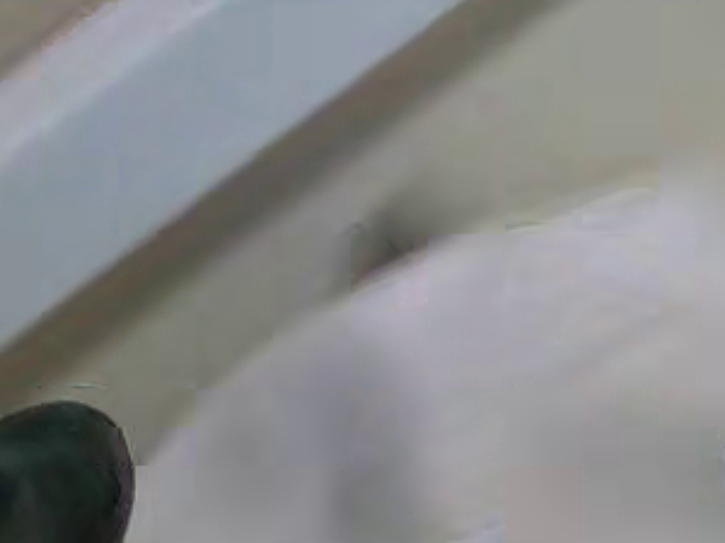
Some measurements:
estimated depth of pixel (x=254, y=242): 245 mm.
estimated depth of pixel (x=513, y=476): 168 mm.
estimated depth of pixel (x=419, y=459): 179 mm.
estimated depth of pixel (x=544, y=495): 164 mm.
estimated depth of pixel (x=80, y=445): 94 mm.
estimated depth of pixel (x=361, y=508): 180 mm.
